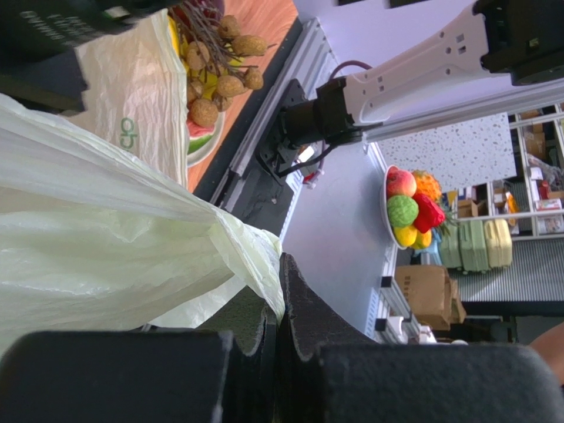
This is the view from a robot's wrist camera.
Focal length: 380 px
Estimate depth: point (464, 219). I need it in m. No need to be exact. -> about 4.13 m
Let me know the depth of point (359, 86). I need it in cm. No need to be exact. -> about 47 cm
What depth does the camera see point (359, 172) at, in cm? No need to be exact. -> about 86 cm
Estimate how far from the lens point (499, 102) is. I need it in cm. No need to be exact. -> about 76 cm
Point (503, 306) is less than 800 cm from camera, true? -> yep
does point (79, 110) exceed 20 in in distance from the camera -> nope
